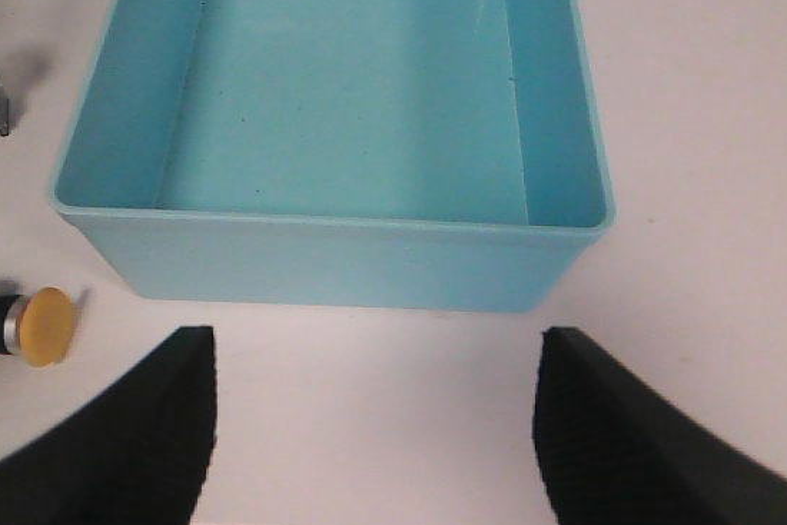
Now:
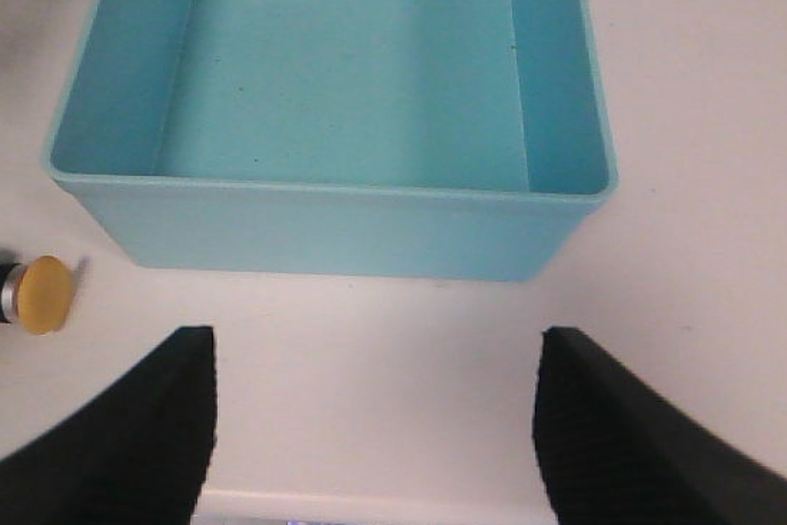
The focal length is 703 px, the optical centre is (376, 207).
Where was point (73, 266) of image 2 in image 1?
[76, 298]
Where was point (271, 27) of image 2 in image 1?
[273, 60]
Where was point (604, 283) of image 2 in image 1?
[604, 314]
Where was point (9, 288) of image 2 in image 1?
[11, 320]
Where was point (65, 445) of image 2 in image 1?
on the gripper
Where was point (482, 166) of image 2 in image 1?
[482, 197]
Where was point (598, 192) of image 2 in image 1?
[597, 225]
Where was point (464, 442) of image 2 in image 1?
[465, 476]
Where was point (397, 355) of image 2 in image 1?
[397, 387]
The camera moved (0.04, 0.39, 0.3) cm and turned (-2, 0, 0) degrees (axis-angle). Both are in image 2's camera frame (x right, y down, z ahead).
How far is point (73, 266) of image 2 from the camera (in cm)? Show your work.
Match in image 1: (76, 298)
Lens distortion: small
Without the rotation = (76, 298) rotated by (2, 0, 0) degrees = (77, 273)
Parallax in y = 273 − 266 = 7 px, too small to triangulate
Depth by eye ≈ 37.8 cm
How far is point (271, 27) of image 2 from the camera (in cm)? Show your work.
Match in image 1: (273, 60)
Lens distortion: small
Without the rotation = (273, 60) rotated by (2, 0, 0) degrees = (272, 34)
Parallax in y = 34 − 27 = 7 px, too small to triangulate
Depth by eye ≈ 46.0 cm
